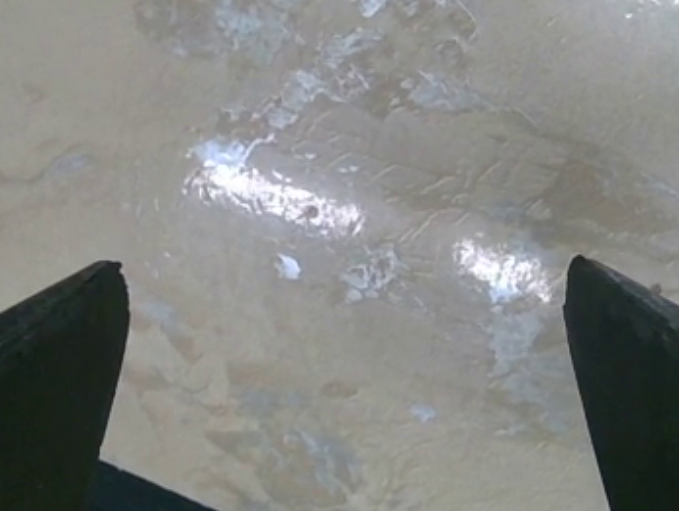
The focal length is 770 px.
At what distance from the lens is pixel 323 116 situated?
26.9 cm

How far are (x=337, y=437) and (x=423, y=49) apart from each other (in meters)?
0.146

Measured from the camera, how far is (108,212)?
306mm

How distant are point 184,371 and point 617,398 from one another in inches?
8.57

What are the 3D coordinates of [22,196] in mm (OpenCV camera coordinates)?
(-131, -24, 317)

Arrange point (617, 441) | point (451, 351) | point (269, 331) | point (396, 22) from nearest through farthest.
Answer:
point (617, 441), point (396, 22), point (451, 351), point (269, 331)

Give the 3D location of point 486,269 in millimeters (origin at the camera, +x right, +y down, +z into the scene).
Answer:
(50, 4, 263)

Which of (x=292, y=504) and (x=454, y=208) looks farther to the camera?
(x=292, y=504)

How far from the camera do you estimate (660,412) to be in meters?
0.104

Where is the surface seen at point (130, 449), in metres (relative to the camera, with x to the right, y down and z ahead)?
(-0.087, 0.080, 0.328)

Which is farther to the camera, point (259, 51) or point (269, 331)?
point (269, 331)

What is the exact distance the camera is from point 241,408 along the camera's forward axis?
30.6 centimetres

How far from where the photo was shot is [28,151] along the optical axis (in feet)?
1.023

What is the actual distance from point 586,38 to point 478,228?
0.071m

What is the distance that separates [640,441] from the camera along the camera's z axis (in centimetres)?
11.1

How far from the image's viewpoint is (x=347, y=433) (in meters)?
0.294

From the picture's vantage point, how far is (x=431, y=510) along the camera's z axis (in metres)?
0.290

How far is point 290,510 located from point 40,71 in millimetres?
199

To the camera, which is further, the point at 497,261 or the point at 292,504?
the point at 292,504

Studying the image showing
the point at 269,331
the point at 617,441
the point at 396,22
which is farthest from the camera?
the point at 269,331

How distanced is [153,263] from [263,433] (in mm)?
79

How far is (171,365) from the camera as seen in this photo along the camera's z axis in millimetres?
312

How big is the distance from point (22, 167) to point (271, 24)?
0.407 ft
